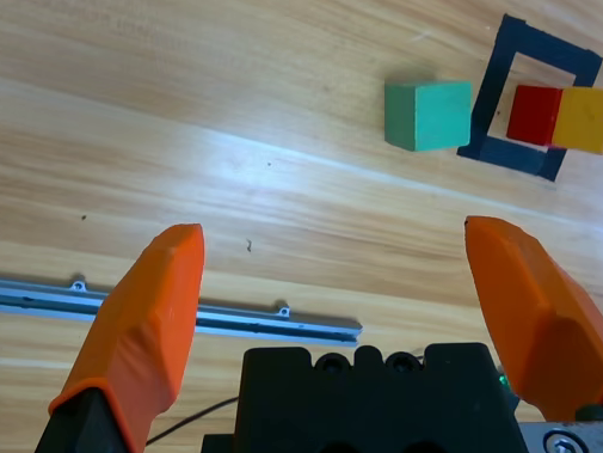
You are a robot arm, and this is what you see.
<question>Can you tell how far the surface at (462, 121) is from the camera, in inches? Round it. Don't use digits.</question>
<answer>Twelve inches.</answer>
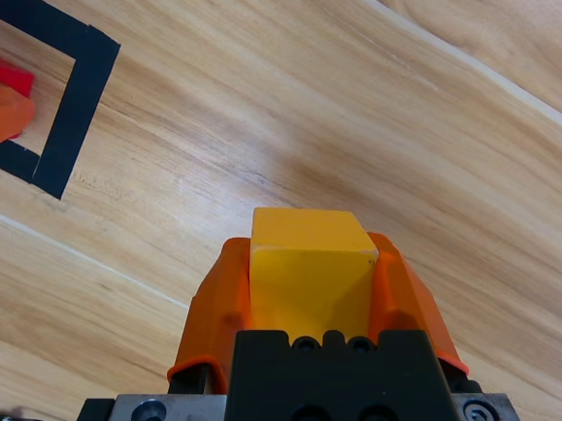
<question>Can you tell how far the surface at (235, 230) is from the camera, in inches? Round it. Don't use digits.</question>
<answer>Ten inches.</answer>
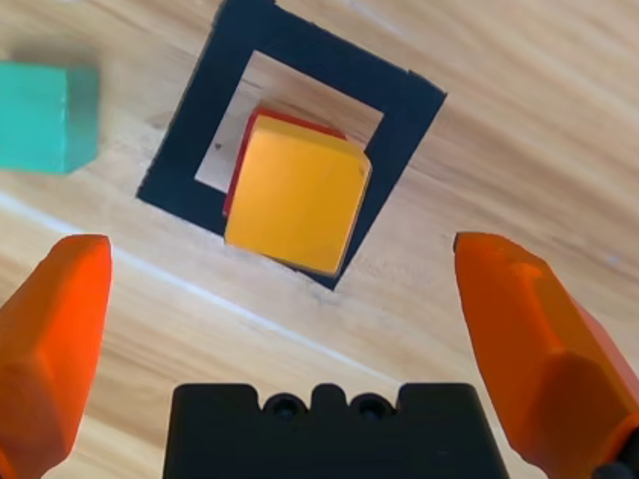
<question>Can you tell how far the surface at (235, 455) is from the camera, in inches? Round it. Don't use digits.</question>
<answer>Three inches.</answer>
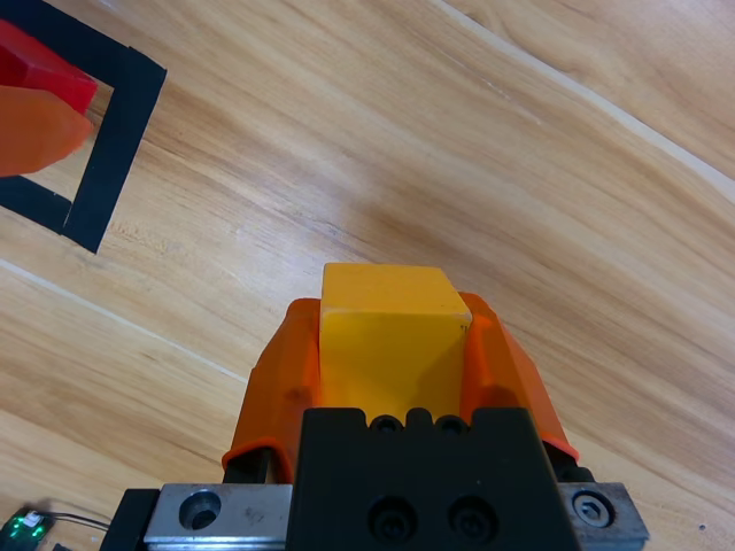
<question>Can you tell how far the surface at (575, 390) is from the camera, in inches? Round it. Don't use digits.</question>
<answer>Ten inches.</answer>
